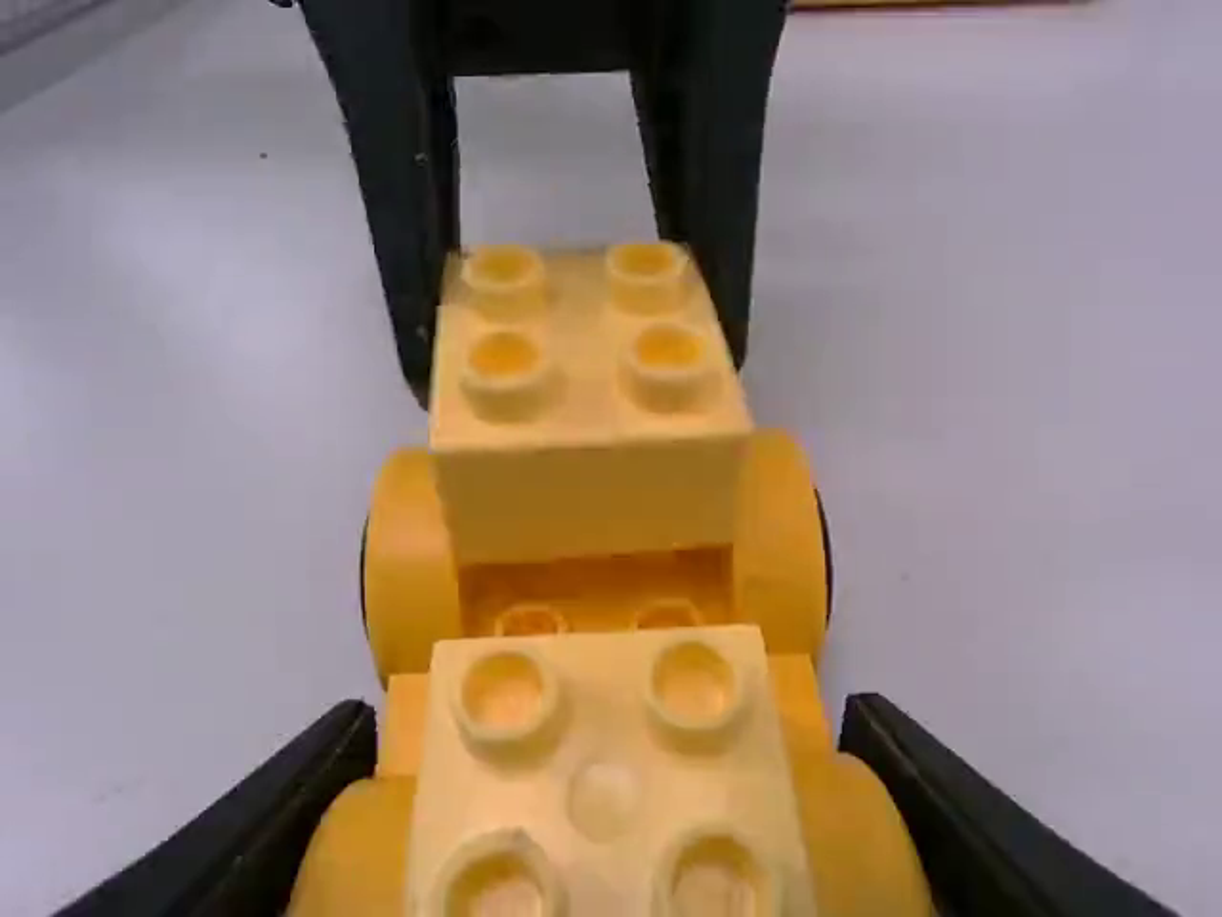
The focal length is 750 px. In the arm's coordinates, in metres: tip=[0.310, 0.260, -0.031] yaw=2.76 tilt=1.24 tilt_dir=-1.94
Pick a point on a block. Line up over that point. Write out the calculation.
Block: pixel (604, 772)
Spot straight below the gripper: (618, 741)
Gap right in the picture ≈ 0.000 m
Gap up in the picture ≈ -0.015 m
Picture right, in the arm's axes = (cos(yaw), sin(yaw)) = (cos(2.76), sin(2.76)) = (-0.928, 0.372)
Picture up, in the arm's axes = (-sin(yaw), cos(yaw)) = (-0.372, -0.928)
Move = gap right * picture right + gap up * picture up = 0.000 * (-0.928, 0.372) + (-0.015) * (-0.372, -0.928) = (0.006, 0.014) m
Goal = tip + move = (0.310, 0.260) + (0.006, 0.014) = (0.316, 0.274) m
Distance to move = sqrt(0.006^2 + 0.014^2) = 0.015 m
Already lined up (within 0.02 m)? 0.015 < 0.02, so yes
